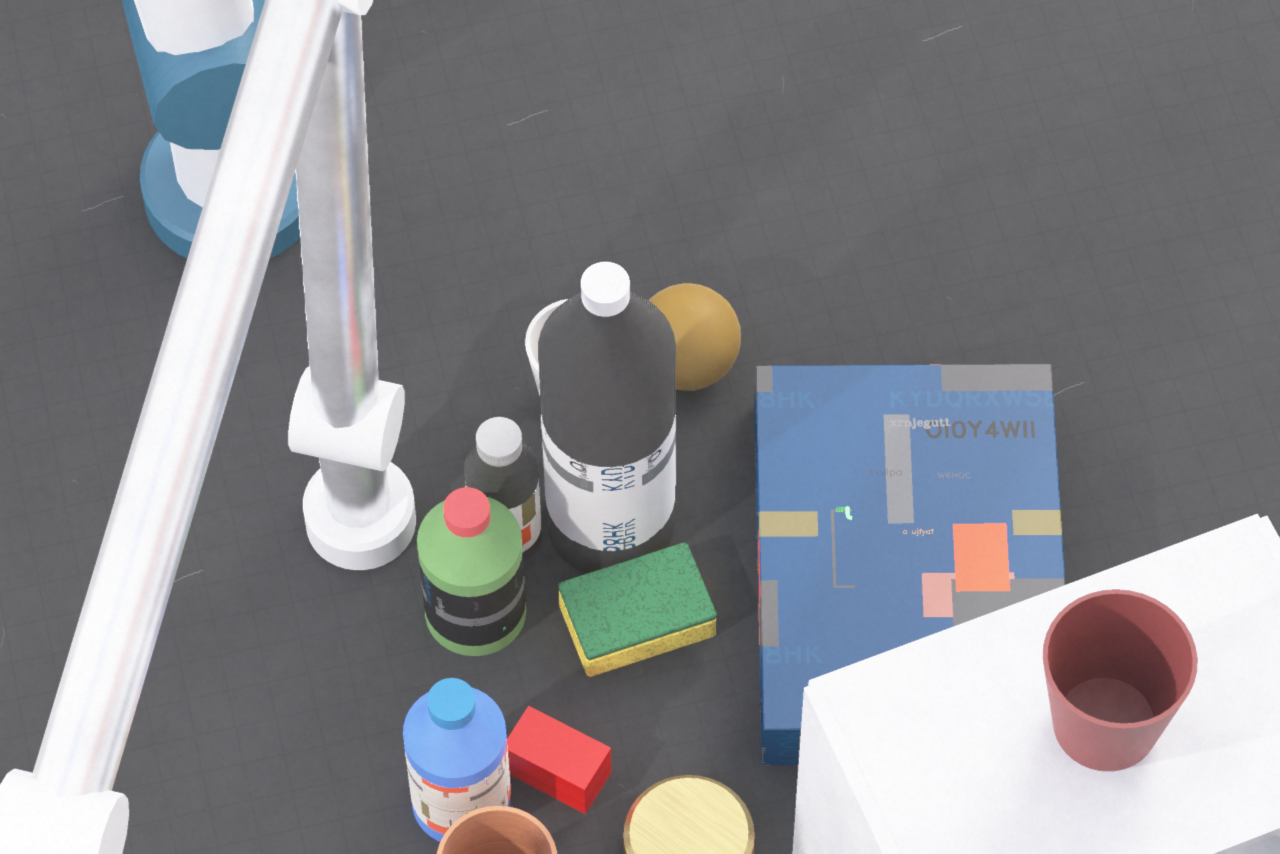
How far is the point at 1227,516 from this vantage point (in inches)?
108.51

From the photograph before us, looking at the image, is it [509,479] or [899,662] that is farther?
[509,479]

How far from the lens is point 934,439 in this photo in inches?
107.18

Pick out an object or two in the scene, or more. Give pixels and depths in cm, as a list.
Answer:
- ball [700, 333]: 275.0 cm
- bottle [455, 755]: 253.8 cm

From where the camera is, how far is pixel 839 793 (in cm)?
236.8

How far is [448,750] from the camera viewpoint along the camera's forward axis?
2.536 m

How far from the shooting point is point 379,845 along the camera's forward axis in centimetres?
263.8

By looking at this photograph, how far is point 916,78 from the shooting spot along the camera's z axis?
2.938 m

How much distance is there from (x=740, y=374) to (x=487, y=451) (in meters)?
0.257

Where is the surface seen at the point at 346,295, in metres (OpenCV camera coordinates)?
(-0.182, -0.082, 2.491)

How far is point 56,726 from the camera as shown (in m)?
2.166

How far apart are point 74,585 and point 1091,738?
787 mm

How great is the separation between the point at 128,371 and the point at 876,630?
0.568 meters

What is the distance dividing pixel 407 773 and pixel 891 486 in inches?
14.86

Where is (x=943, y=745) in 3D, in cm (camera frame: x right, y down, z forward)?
(17.7, 18.6, 234.4)

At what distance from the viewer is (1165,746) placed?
234.3 centimetres

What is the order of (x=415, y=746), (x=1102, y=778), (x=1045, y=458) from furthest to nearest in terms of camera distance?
(x=1045, y=458)
(x=415, y=746)
(x=1102, y=778)

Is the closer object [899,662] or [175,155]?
[899,662]
